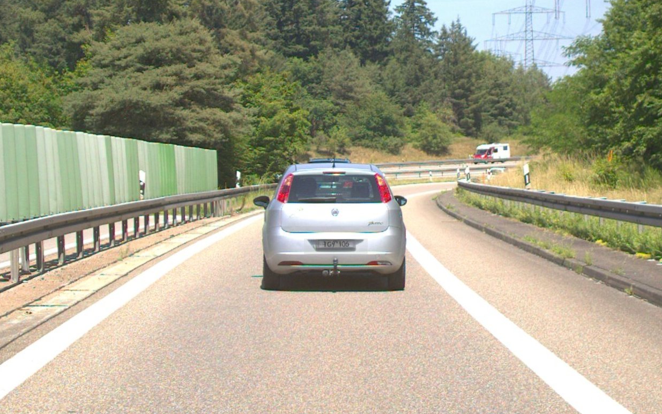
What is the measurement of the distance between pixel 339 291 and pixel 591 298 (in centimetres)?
287

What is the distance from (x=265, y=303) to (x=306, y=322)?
2.23 meters

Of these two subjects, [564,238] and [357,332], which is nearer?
[357,332]

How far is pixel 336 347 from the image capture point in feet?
48.5

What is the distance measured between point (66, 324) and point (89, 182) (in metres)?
10.9

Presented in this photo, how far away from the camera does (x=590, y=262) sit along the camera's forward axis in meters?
25.8

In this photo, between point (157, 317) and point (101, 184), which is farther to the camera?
point (101, 184)

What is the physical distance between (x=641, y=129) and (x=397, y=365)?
58.1 meters

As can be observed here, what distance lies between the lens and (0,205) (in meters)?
21.3

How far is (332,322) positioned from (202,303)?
242 centimetres

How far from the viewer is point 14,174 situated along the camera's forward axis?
2201 cm

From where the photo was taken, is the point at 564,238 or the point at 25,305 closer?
the point at 25,305

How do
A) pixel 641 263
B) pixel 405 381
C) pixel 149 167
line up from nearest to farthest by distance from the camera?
pixel 405 381, pixel 641 263, pixel 149 167

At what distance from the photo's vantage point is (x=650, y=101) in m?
70.7

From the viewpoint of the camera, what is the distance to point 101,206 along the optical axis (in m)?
28.3

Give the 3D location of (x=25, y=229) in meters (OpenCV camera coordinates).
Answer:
(-3.47, 0.26, 20.89)

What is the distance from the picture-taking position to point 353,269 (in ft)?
65.3

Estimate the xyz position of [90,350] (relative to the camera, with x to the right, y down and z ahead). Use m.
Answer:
(-1.87, 1.11, 14.34)

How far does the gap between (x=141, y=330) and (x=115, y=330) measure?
23 cm

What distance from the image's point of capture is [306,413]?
11.0 metres

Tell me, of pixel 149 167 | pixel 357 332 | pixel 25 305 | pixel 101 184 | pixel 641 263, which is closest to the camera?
pixel 357 332

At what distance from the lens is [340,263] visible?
1990 centimetres

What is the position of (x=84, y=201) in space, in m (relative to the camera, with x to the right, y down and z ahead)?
(-3.59, -0.07, 26.79)
